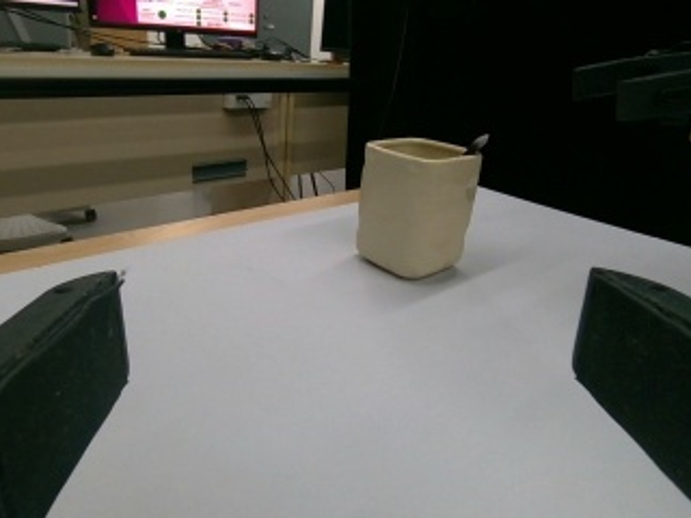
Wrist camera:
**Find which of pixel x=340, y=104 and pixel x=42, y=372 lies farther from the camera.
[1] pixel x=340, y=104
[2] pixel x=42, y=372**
1

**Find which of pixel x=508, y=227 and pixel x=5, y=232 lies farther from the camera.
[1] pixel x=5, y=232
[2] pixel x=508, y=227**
1

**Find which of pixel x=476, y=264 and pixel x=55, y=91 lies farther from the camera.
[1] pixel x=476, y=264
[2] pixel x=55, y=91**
2

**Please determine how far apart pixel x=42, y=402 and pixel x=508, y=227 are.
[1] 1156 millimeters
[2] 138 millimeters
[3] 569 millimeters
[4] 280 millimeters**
3

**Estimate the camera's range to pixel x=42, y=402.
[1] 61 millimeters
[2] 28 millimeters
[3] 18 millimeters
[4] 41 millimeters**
1

